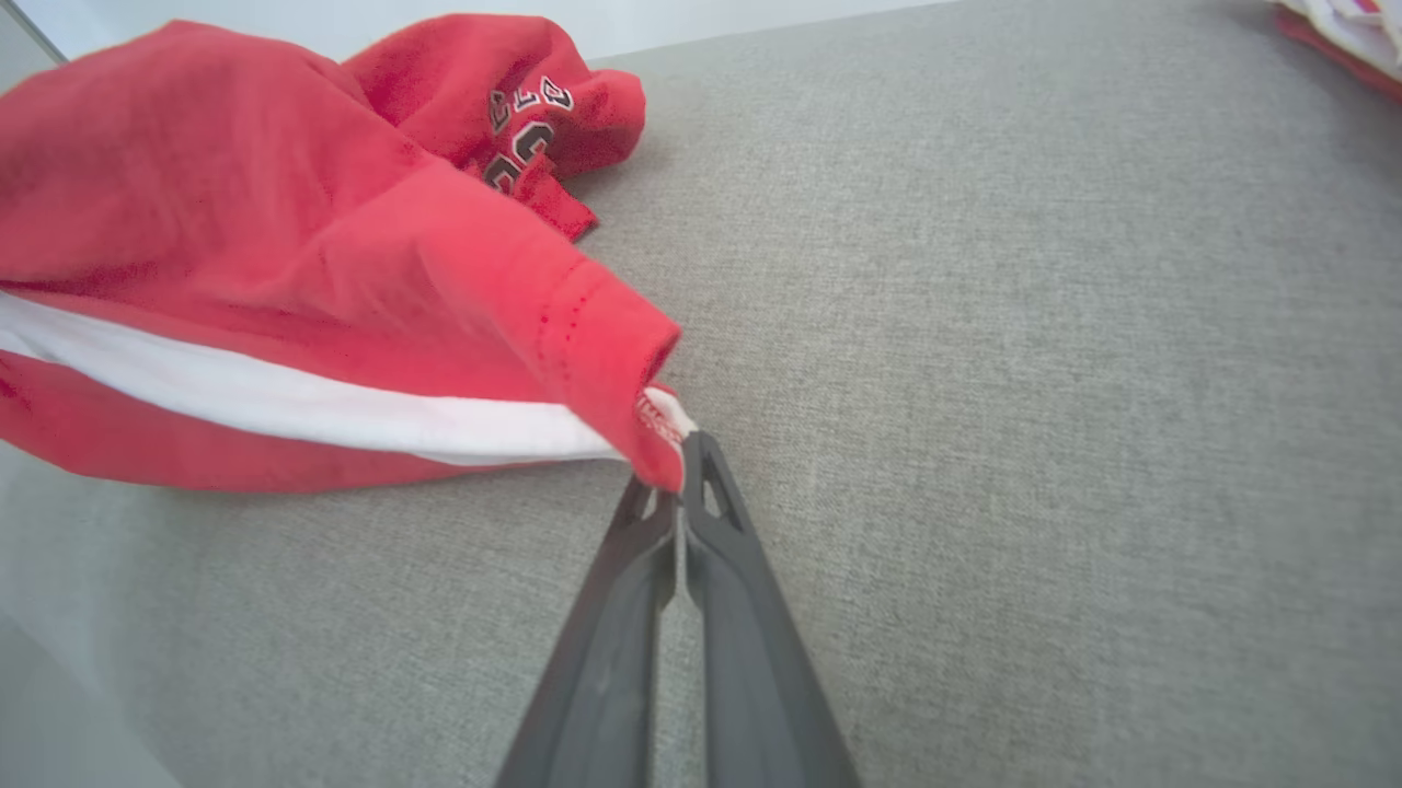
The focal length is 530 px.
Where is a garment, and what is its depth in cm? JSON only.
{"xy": [309, 315], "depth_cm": 13.7}
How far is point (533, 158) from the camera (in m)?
0.19
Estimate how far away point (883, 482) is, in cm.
12.4
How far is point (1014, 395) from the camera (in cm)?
12.6
